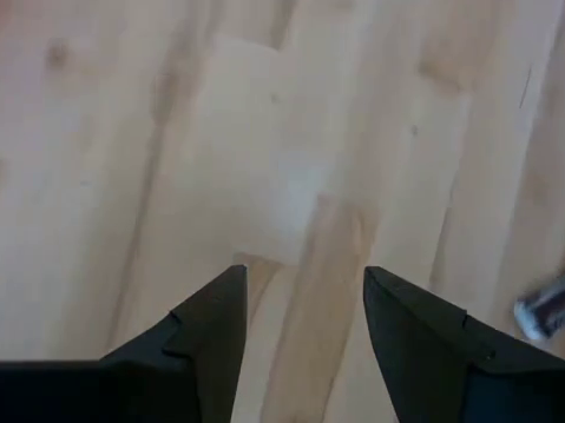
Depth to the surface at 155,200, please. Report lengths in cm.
approx. 22.8cm
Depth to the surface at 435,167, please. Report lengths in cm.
approx. 25.4cm
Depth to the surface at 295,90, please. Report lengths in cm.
approx. 24.1cm
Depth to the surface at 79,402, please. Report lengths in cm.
approx. 3.5cm
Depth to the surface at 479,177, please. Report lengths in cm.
approx. 25.8cm
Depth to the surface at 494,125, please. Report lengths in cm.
approx. 26.0cm
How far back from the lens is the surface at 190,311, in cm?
approx. 7.5cm
